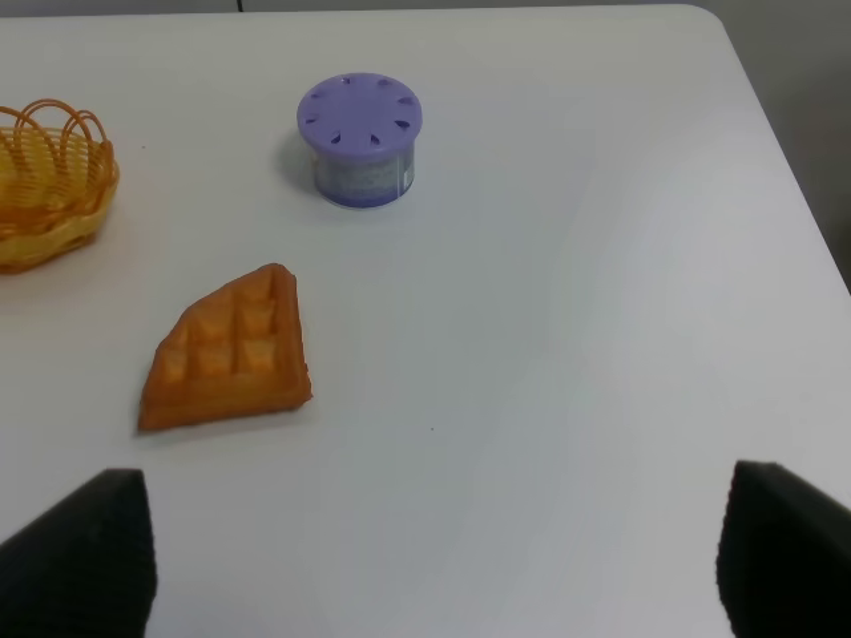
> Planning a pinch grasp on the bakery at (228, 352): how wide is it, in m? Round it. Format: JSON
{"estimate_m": 0.07}
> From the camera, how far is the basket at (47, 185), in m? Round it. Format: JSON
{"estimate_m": 0.50}
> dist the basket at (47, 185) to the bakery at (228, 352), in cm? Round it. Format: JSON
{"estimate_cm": 19}
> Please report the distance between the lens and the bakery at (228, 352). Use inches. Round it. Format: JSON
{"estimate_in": 16}
